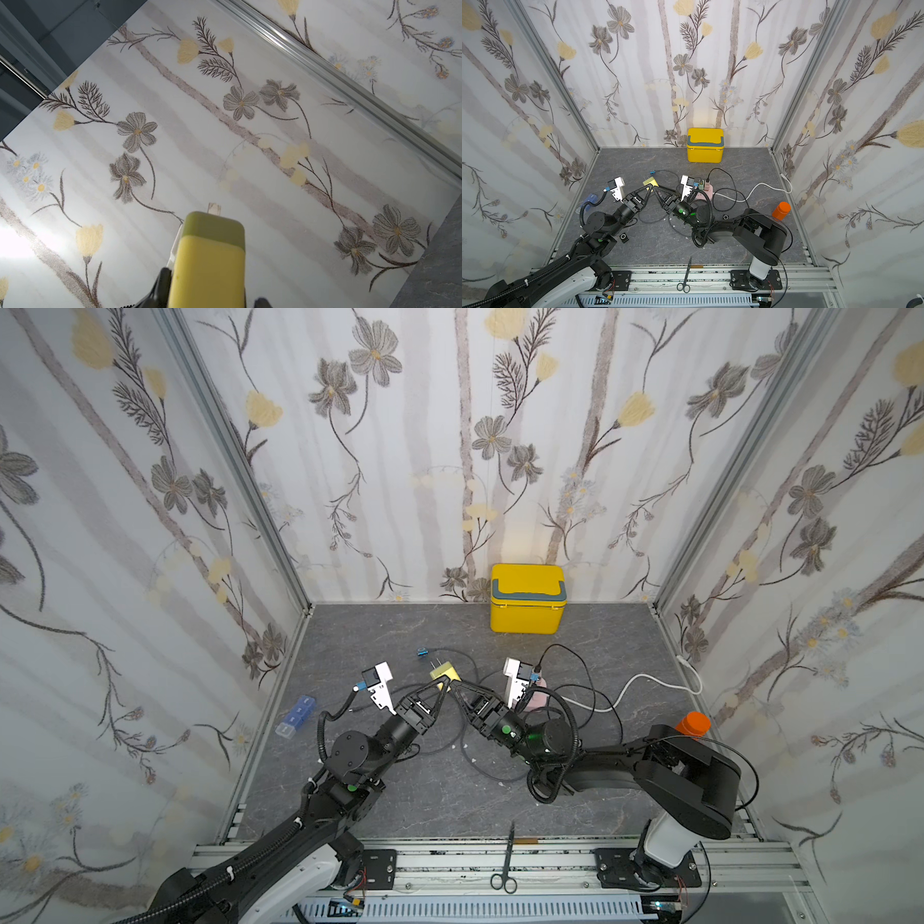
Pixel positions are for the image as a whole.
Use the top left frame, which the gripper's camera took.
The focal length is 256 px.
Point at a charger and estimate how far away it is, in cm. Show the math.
Location: (206, 287)
Endpoints: (170, 286), (245, 299)
Size in the image = sqrt((245 - 170)^2 + (299 - 286)^2) = 76 px
Real size: about 2.6 cm
Distance from the camera = focal length * real size / size in the image = 256 * 2.6 / 76 = 8.8 cm
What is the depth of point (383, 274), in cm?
58.6
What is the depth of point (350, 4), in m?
0.551
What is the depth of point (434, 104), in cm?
57.3
